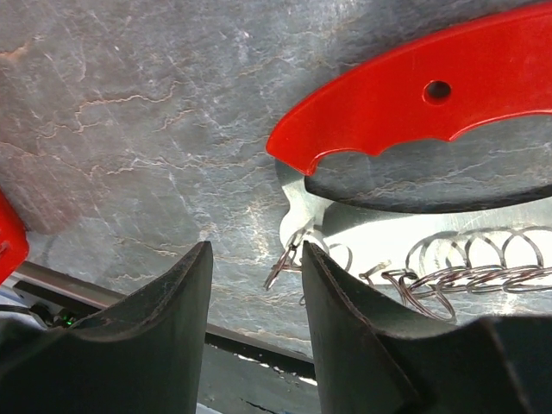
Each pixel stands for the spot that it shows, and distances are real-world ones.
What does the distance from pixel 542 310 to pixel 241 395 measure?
0.232 m

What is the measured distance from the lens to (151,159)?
17.4 cm

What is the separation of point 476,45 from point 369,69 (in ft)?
0.086

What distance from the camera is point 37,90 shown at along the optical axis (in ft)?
0.582

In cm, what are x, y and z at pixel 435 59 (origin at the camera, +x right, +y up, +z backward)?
(4.1, 3.8, -9.7)

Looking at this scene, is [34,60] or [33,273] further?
[33,273]

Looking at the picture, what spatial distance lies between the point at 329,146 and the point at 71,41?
11.6 centimetres

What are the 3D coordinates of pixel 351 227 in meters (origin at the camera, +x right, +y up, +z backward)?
(0.029, -0.008, -0.147)

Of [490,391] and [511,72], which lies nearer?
[490,391]

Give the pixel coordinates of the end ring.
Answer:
(282, 261)

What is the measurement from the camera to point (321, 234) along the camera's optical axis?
6.14 inches

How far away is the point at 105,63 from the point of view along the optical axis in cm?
14.9

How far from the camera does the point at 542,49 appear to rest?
3.40 inches

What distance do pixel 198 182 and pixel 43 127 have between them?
98 mm

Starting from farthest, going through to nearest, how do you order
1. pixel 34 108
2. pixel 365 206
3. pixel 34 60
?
pixel 34 108, pixel 34 60, pixel 365 206

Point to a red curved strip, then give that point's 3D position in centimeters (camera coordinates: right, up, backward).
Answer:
(449,86), at (4.6, 3.2, -10.1)

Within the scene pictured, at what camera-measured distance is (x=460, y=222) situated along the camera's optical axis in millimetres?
127

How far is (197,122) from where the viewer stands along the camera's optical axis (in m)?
0.148

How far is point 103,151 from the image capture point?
0.607 ft
